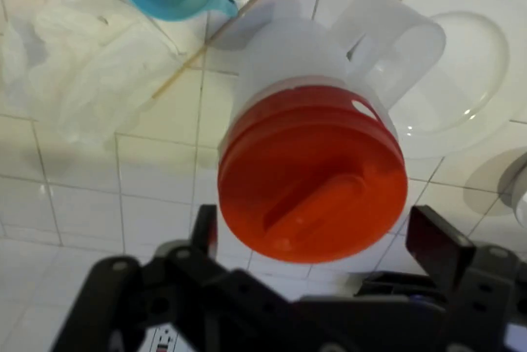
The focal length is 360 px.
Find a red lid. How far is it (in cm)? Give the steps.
Position in the image: (312, 175)
Edge pixels: (218, 190), (402, 158)
Size in pixels = sqrt((402 - 218)**2 + (190 - 158)**2) = 187 px
Actual size ~ 11.0 cm
Distance = focal length * actual size / size in pixels = 360 * 11.0 / 187 = 21.2 cm
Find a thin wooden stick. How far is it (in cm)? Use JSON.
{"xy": [175, 77], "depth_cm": 44.1}
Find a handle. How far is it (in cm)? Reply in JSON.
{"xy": [392, 39], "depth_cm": 20.6}
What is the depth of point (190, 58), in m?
0.42
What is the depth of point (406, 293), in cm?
63.5
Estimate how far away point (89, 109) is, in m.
0.44
